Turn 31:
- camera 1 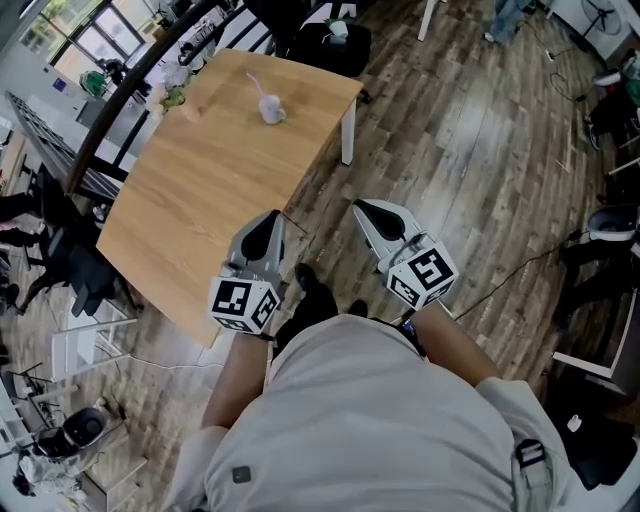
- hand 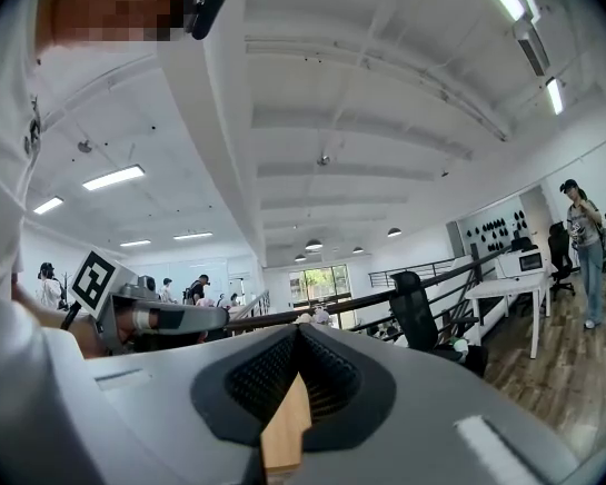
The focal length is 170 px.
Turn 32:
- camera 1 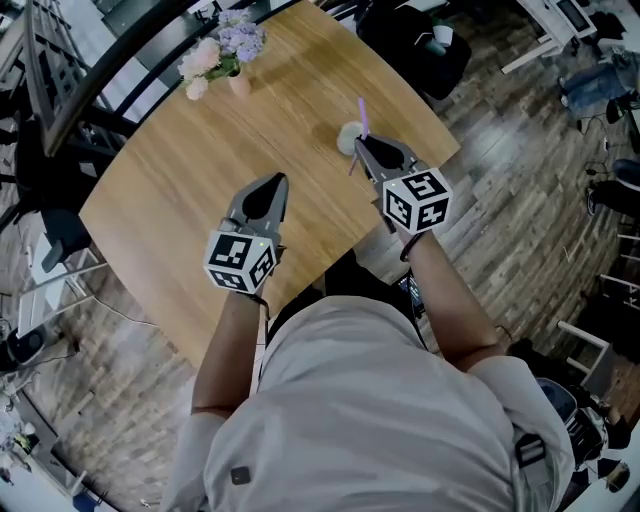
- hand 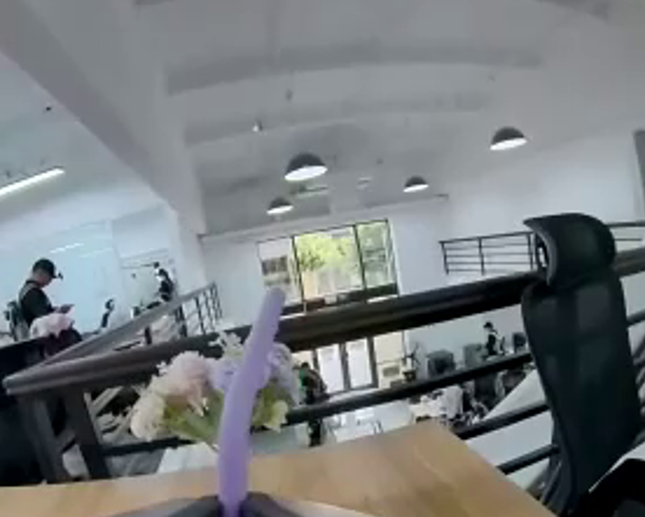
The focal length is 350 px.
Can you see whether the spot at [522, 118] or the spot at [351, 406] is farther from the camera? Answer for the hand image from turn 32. The spot at [522, 118]
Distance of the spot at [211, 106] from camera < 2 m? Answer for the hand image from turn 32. No
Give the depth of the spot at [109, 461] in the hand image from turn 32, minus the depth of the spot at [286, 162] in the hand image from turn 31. -2.89 m
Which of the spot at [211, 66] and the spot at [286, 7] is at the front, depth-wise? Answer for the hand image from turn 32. The spot at [286, 7]
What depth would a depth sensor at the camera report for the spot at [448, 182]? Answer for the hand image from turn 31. ~4.35 m
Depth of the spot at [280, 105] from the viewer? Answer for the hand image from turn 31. ~2.12 m
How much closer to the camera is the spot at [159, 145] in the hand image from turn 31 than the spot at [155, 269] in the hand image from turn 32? 3.04 m
